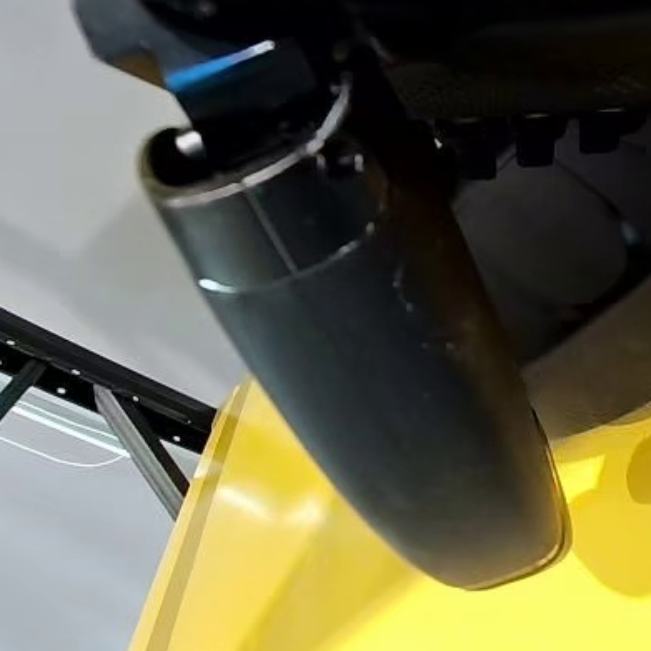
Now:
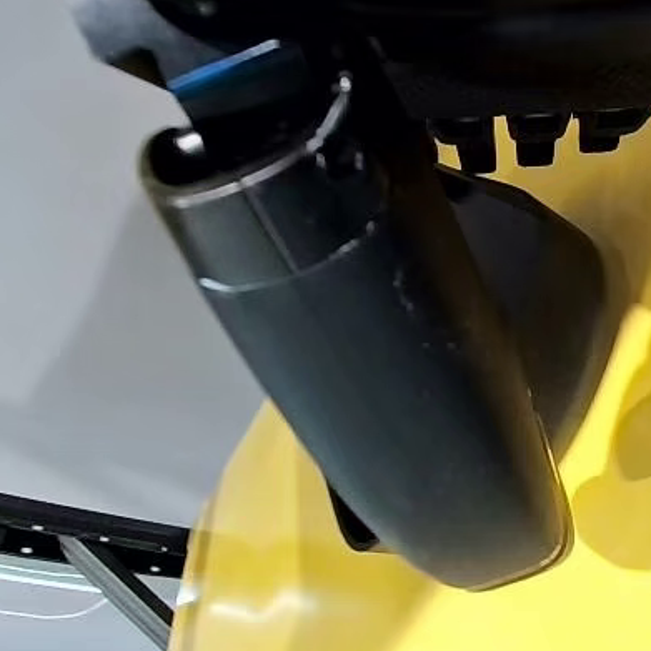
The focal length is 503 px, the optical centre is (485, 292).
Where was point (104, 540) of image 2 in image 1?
[135, 399]
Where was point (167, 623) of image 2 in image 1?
[181, 493]
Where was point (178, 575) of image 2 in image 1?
[199, 450]
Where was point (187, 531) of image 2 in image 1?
[214, 411]
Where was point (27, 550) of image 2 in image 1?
[62, 391]
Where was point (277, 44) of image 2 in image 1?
on the gripper
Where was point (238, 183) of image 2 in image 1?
on the gripper
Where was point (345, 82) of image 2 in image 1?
on the gripper
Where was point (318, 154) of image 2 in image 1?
on the gripper
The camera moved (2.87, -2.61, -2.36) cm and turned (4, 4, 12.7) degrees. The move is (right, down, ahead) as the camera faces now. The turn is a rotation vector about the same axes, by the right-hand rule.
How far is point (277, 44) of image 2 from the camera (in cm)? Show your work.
In image 1: it moves with the camera, so can't triangulate
Estimated depth ≈ 5.2 cm
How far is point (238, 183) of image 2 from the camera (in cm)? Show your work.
In image 1: it moves with the camera, so can't triangulate
Estimated depth ≈ 5.0 cm
